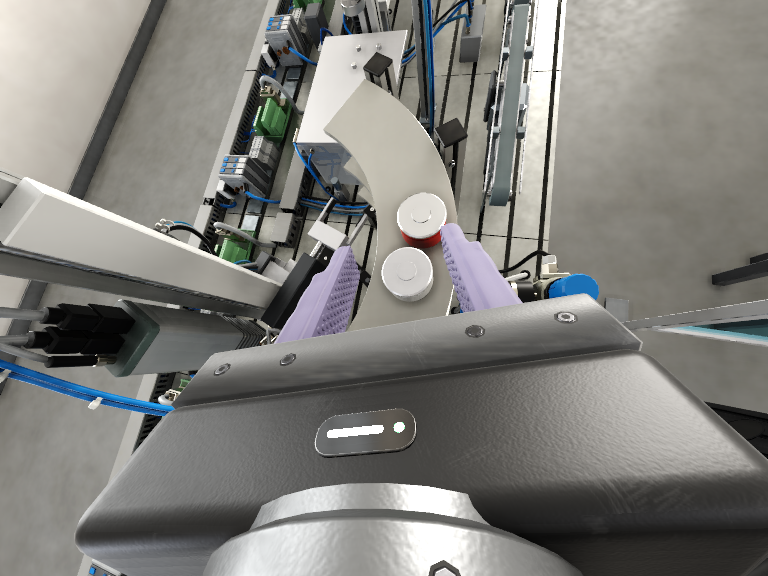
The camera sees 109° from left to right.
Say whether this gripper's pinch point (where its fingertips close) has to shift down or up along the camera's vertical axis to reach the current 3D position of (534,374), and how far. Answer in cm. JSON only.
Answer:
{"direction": "down", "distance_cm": 4.1}

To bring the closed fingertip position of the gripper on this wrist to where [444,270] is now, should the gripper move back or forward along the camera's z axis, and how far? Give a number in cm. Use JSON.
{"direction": "forward", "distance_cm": 5.2}

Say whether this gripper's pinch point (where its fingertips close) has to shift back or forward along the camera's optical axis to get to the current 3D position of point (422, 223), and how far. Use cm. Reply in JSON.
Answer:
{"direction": "forward", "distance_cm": 3.7}

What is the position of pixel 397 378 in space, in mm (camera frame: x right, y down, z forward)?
(3, 21, 62)

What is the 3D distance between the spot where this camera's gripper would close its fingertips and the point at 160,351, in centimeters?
24.2

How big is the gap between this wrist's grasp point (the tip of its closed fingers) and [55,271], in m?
0.256

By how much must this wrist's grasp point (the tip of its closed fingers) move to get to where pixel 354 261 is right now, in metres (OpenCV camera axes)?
(-0.029, 0.006, 0.001)

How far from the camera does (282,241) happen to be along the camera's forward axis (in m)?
0.527

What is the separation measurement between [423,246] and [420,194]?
1.70 inches

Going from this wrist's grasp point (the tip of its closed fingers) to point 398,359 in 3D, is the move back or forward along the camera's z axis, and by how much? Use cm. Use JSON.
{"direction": "back", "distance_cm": 11.9}

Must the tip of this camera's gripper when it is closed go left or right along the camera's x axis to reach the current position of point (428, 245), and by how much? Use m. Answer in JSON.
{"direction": "right", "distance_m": 0.029}

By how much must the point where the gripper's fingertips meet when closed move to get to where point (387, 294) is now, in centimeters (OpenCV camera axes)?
(-0.6, 3.0, 5.7)

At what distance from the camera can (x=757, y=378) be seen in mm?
967

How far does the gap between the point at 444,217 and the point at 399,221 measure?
0.036 m

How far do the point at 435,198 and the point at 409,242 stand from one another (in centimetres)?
4.2

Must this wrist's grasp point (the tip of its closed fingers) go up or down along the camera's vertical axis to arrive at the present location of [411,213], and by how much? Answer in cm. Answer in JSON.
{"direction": "up", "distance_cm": 3.7}

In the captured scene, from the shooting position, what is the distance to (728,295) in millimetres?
1037

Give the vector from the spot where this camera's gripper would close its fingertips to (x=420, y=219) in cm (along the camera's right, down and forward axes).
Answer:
(2.0, -3.1, 3.7)

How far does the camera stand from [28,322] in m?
1.729

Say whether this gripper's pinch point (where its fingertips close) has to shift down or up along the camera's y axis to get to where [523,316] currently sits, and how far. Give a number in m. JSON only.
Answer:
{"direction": "down", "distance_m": 0.031}
